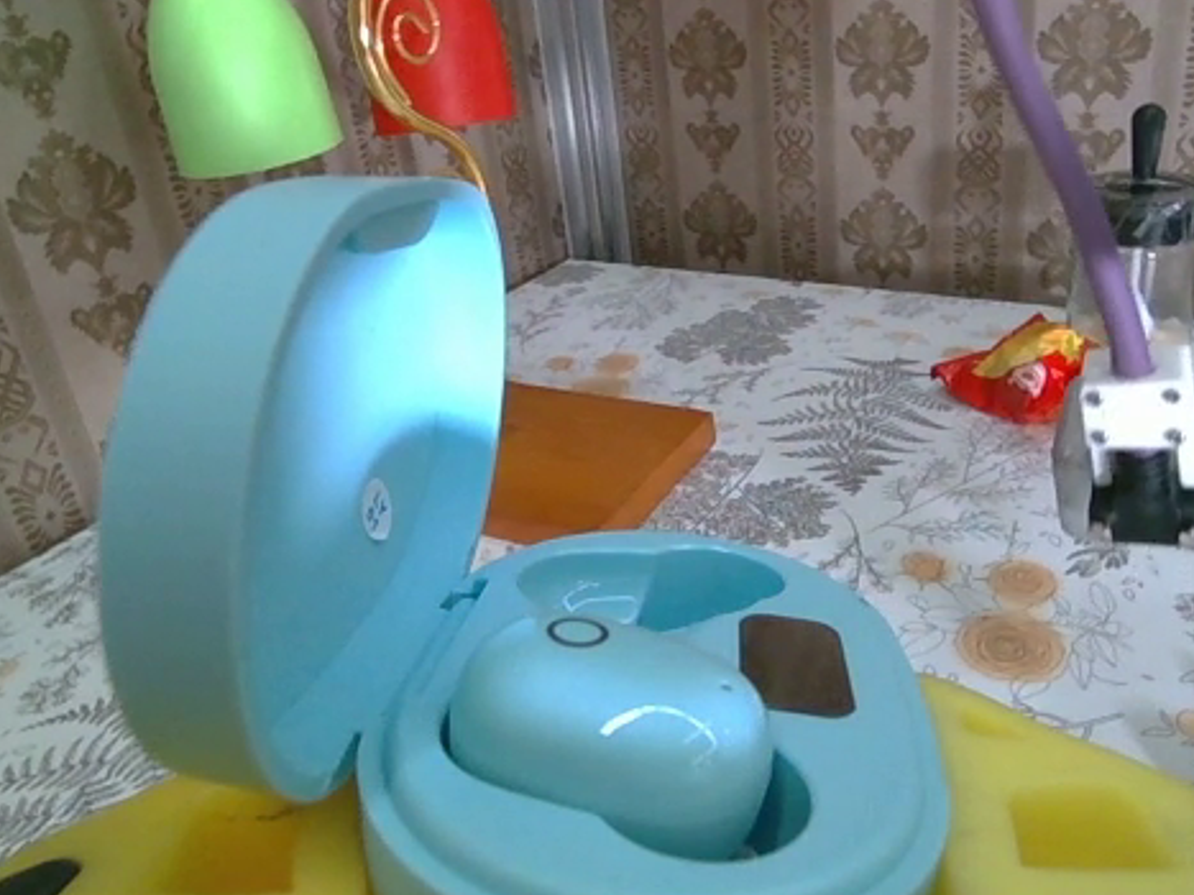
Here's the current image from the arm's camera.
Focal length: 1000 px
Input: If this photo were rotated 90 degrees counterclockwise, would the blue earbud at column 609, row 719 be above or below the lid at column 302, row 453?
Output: above
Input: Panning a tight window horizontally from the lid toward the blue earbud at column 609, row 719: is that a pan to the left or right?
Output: right
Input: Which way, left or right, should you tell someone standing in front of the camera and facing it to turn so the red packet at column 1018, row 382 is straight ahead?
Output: left
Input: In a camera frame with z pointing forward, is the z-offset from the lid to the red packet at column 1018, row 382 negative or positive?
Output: positive
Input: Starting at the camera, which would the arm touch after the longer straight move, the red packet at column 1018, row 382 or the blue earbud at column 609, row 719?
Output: the red packet
